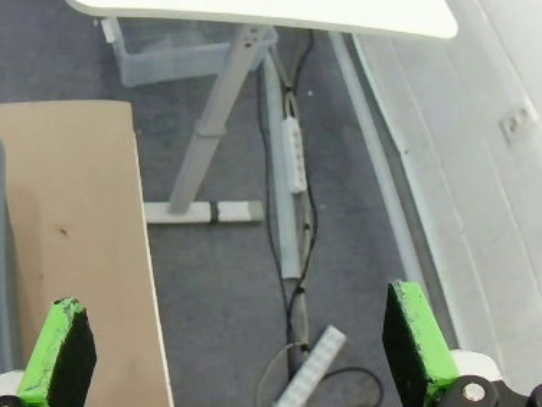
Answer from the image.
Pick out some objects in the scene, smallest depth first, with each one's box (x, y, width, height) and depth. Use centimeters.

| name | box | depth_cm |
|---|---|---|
| clear plastic bin | [101, 17, 177, 70] | 163.9 |
| white power strip | [281, 117, 26, 78] | 167.3 |

